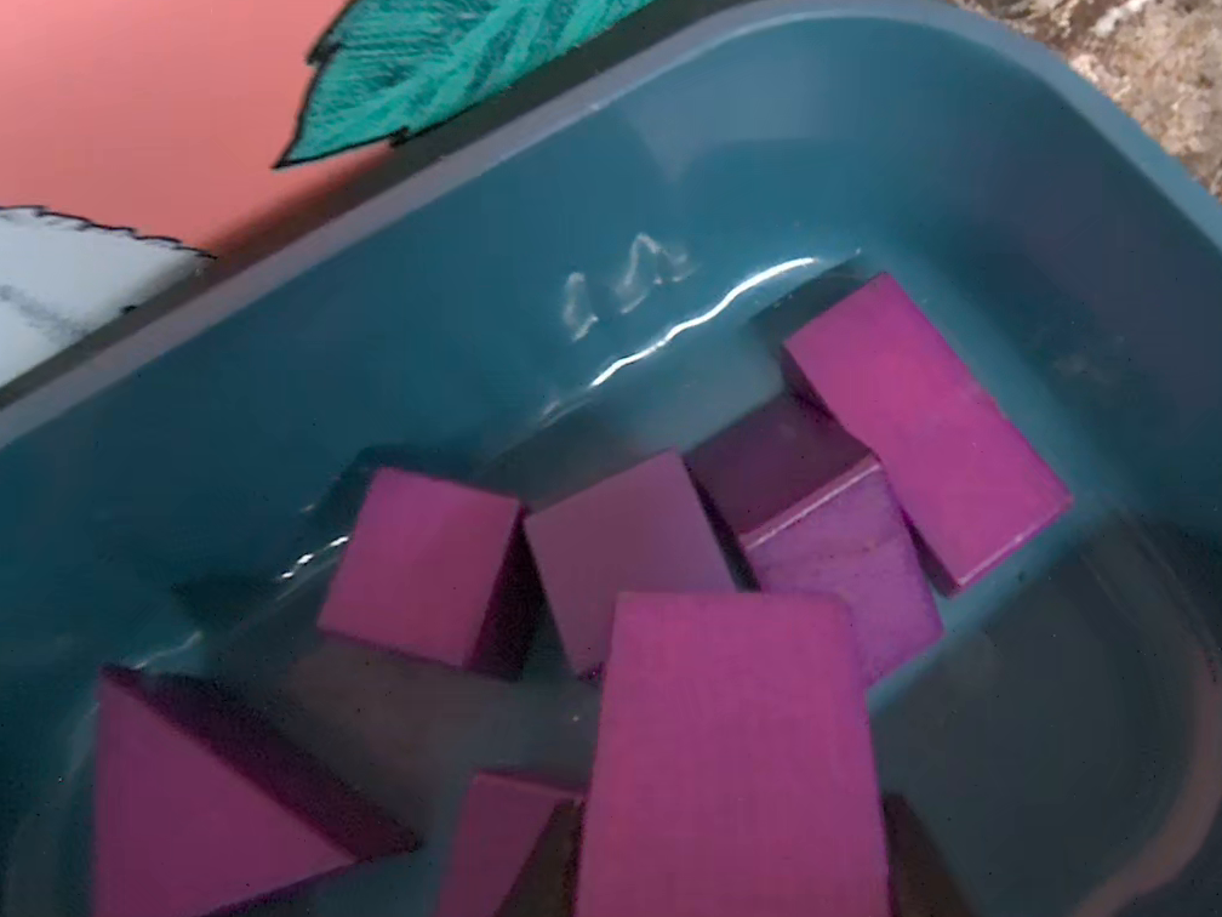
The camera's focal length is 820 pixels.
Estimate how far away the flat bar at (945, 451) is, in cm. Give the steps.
Physical span ≈ 6.0 cm
Opposite edges: (837, 304), (1017, 550)
Span in the image = sqrt((1017 - 837)^2 + (550 - 304)^2) = 305 px
Distance = focal length * physical span / span in the image = 820 * 6.0 / 305 = 16.1 cm
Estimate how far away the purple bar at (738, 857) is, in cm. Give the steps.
Physical span ≈ 2.9 cm
Opposite edges: (578, 857), (888, 857)
Span in the image = 888 - 578 = 310 px
Distance = focal length * physical span / span in the image = 820 * 2.9 / 310 = 7.7 cm
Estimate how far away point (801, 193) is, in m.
0.18
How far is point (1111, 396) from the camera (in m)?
0.16
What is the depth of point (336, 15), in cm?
21.2
